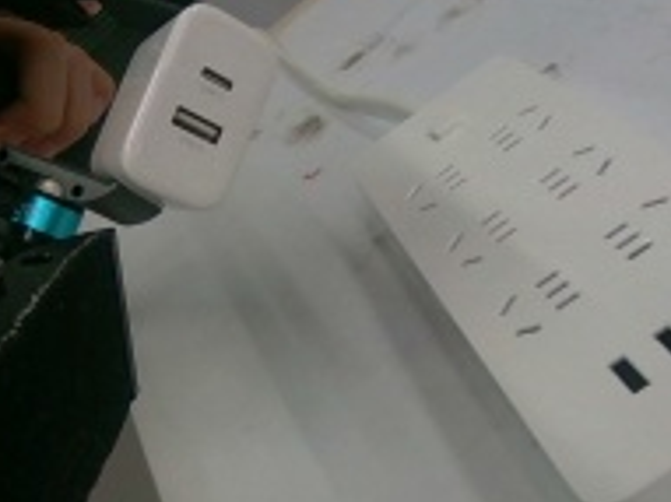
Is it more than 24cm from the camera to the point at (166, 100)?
no
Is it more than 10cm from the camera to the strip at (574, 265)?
yes
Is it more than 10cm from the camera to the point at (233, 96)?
yes
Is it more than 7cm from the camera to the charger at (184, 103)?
yes
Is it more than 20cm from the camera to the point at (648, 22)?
yes
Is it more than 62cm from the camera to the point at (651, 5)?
no
